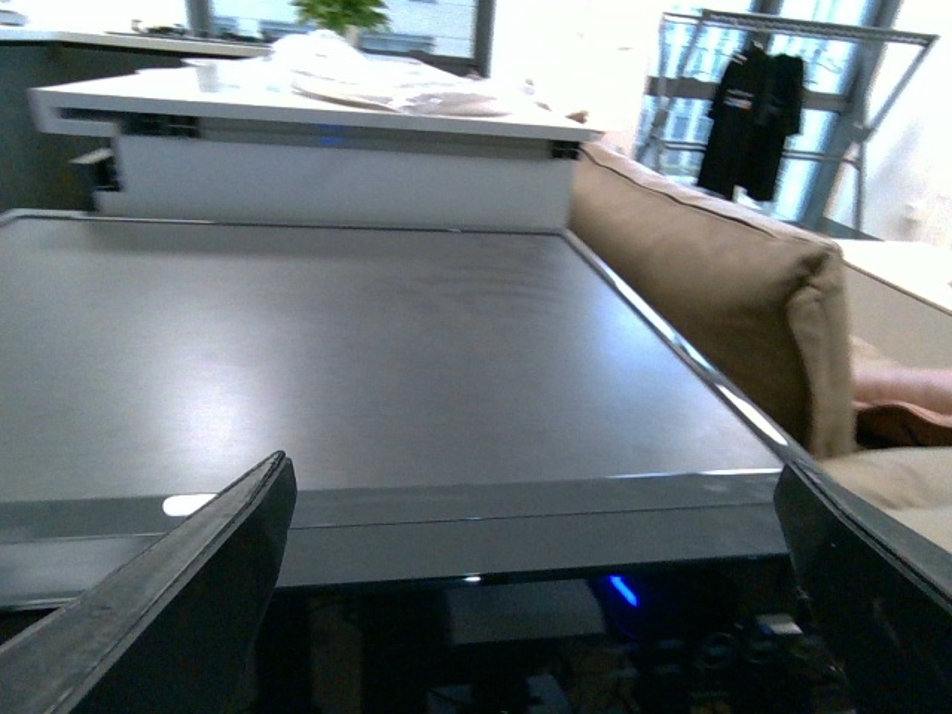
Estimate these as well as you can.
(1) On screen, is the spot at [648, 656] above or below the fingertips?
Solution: In the 2D image, the spot at [648, 656] is below the fingertips.
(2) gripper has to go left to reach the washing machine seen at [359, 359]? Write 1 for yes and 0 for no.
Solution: 1
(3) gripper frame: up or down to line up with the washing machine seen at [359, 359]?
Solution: Go down.
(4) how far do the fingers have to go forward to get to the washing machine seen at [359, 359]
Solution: 10.7 inches along the approach axis.
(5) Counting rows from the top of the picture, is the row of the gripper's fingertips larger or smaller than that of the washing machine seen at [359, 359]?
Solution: The row number is larger for the gripper's fingertips.
